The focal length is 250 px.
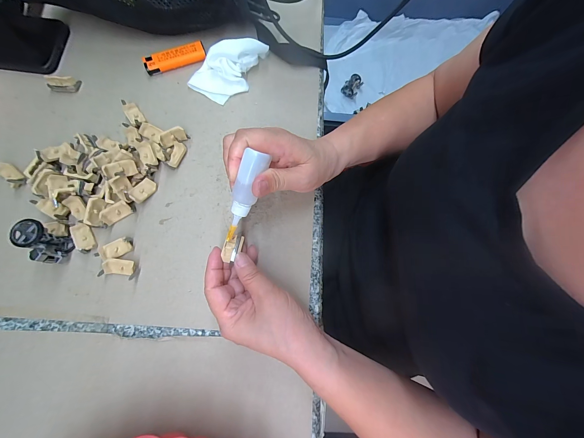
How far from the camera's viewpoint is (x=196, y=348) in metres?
0.263

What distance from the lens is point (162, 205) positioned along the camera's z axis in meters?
0.298

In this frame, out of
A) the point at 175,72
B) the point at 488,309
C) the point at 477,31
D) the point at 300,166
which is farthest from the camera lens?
the point at 477,31

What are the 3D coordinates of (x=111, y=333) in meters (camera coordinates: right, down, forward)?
(-0.191, 0.121, 0.265)

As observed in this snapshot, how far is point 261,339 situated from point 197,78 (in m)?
0.325

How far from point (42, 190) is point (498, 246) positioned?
1.429ft

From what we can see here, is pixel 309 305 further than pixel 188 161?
No

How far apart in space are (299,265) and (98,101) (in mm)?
339

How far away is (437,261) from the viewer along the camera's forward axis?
190 mm

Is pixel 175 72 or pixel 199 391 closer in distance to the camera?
pixel 199 391

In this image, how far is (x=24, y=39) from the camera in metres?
0.357

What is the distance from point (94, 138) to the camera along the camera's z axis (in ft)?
0.981

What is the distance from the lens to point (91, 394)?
252 millimetres

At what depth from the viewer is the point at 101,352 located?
0.260 m

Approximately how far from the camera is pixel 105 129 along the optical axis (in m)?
0.320

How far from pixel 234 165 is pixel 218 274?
0.103 m

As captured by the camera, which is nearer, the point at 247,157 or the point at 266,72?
the point at 247,157

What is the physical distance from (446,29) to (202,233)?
807mm

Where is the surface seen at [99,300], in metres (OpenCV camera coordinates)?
(-0.210, 0.089, 0.273)

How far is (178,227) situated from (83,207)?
110mm

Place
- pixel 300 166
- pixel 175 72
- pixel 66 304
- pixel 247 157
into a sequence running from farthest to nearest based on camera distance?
pixel 175 72 → pixel 66 304 → pixel 300 166 → pixel 247 157

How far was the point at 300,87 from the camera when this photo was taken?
341 mm

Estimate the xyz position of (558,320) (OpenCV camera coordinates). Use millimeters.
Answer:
(136, 52, 128)
